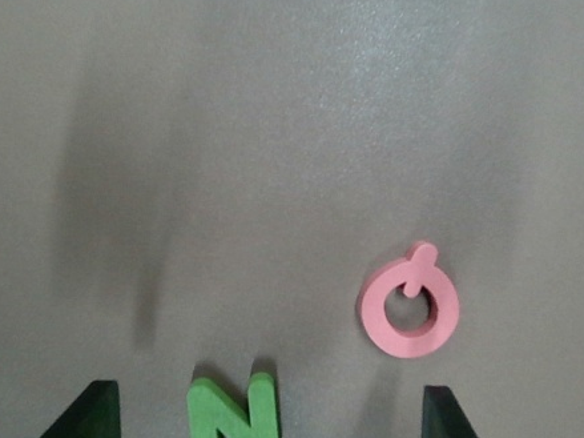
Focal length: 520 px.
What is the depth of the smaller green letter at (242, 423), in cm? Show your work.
Real span ~ 2.9 cm
Edge pixels: (191, 428), (277, 420)
Span in the image = sqrt((277 - 191)**2 + (428 - 420)**2) = 86 px
Distance from the camera = focal length * real span / span in the image = 520 * 2.9 / 86 = 17.5 cm
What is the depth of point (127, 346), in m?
0.177
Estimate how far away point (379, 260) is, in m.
0.179
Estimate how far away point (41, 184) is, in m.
0.173
